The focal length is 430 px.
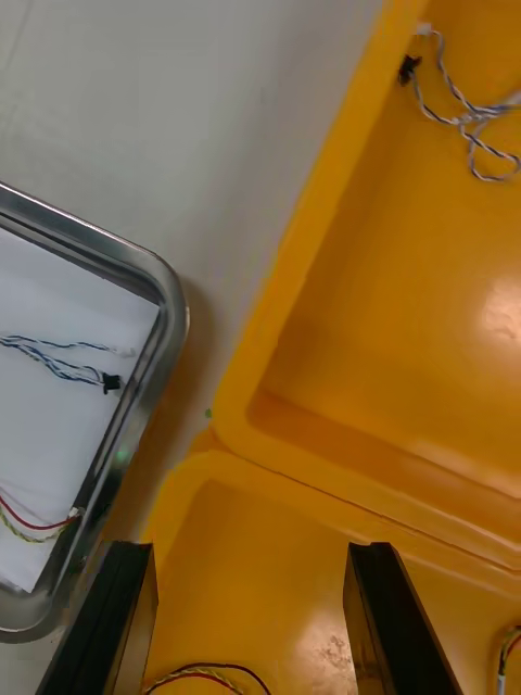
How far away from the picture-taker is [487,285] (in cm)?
25.1

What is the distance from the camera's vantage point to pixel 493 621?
282mm

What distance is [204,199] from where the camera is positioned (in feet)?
0.829

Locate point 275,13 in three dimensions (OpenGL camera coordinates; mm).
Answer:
(13, 185, -234)

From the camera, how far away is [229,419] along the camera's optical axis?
0.660 ft

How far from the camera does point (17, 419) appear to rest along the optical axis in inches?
10.61

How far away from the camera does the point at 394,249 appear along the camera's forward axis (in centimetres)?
25.0

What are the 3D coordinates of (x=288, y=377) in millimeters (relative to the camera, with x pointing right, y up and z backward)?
(23, -19, -263)

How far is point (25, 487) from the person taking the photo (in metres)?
0.276

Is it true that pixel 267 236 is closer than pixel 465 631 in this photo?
Yes

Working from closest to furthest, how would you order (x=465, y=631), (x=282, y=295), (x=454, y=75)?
(x=282, y=295)
(x=454, y=75)
(x=465, y=631)

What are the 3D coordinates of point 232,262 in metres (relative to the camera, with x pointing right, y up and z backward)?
(-0.011, 0.051, -0.258)

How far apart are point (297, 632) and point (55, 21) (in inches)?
15.91

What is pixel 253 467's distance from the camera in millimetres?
204

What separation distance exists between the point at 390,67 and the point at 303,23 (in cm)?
8.6

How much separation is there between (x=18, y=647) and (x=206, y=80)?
39.3cm

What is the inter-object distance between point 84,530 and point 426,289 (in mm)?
246

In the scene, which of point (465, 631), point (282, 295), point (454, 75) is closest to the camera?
point (282, 295)

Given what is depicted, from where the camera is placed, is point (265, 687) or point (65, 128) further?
point (265, 687)

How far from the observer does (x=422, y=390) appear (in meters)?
0.262

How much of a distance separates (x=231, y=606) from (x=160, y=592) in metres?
0.049

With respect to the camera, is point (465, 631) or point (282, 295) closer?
point (282, 295)

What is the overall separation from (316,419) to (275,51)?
8.36 inches
